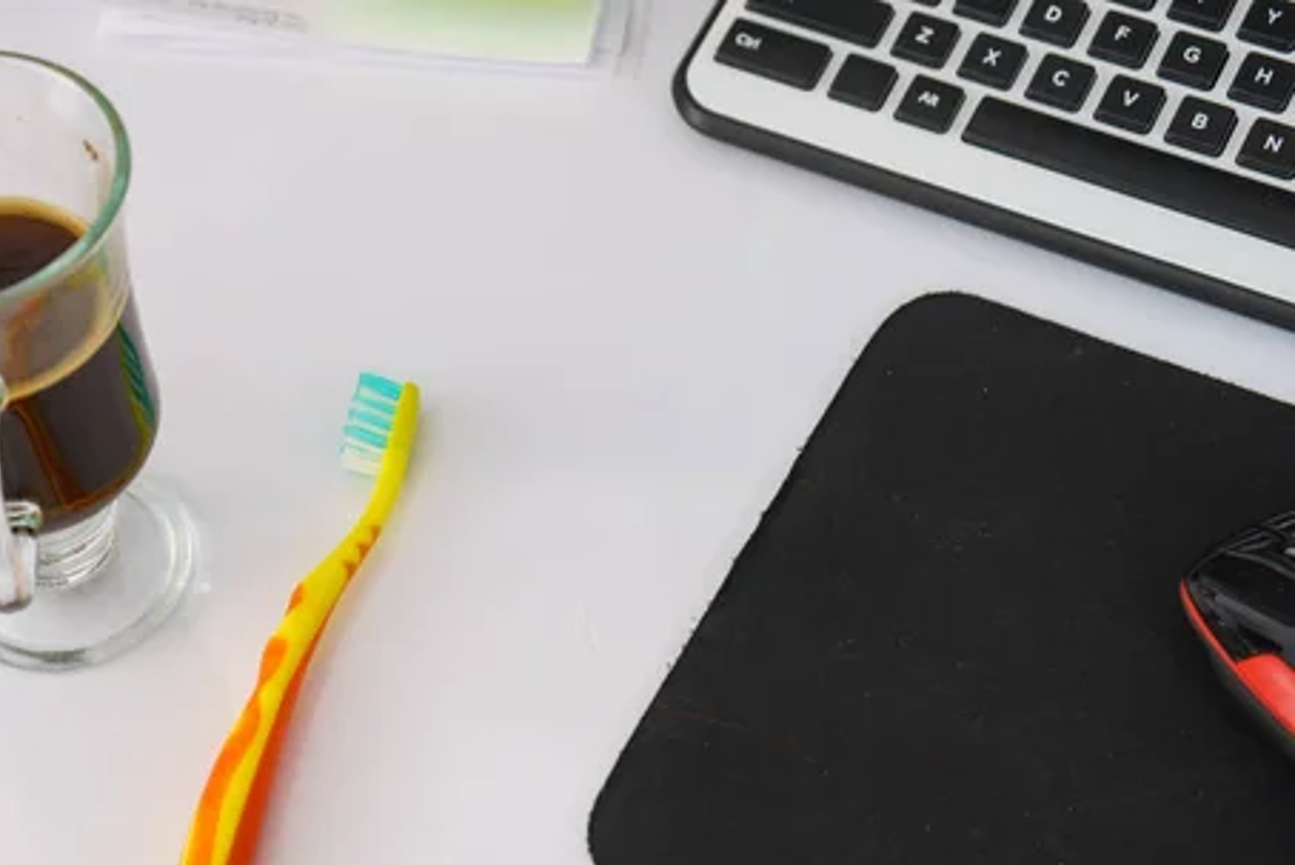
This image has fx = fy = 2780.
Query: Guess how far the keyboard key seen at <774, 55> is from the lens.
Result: 73.2 centimetres.
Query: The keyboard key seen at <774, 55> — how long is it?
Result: 2.8 centimetres.
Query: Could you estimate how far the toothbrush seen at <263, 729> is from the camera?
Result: 63.6 centimetres.
